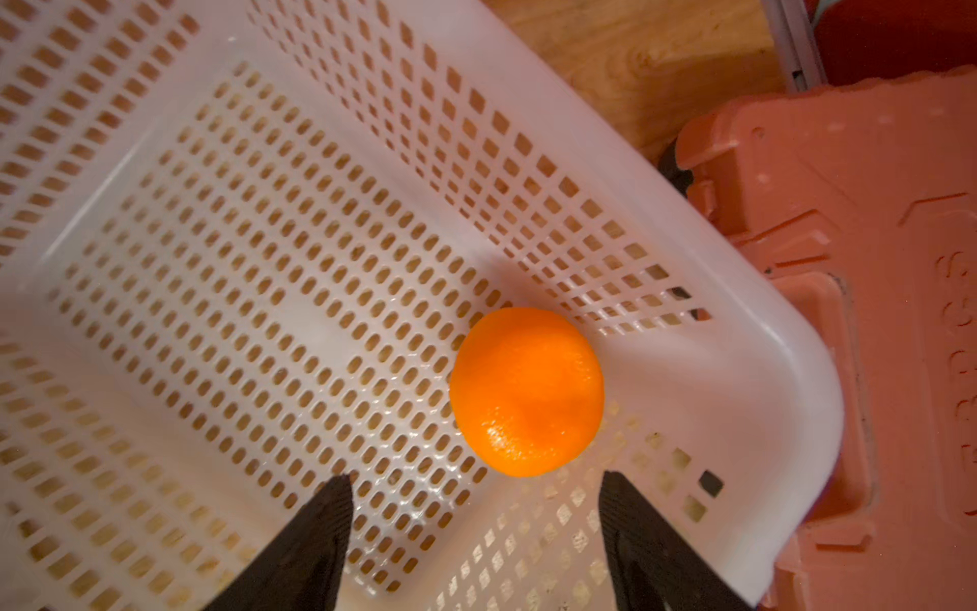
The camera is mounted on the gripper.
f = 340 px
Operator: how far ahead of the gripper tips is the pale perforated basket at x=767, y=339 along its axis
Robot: Roughly 3.2 cm ahead of the tips.
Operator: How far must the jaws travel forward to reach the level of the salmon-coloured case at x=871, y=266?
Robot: That'd be 9.2 cm.
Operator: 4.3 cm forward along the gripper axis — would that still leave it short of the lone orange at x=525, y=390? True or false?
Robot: True.
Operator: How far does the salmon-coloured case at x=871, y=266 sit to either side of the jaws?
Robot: It comes to 18.8 cm to the right.
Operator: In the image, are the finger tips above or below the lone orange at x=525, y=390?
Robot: In the image, the finger tips are below the lone orange at x=525, y=390.
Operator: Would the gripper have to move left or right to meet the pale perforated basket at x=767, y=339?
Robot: Right, as far as I can tell.
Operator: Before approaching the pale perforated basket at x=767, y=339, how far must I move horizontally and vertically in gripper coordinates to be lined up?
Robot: Move 9.4 cm to the right and 2.7 cm up.
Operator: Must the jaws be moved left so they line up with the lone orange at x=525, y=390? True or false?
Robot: False.
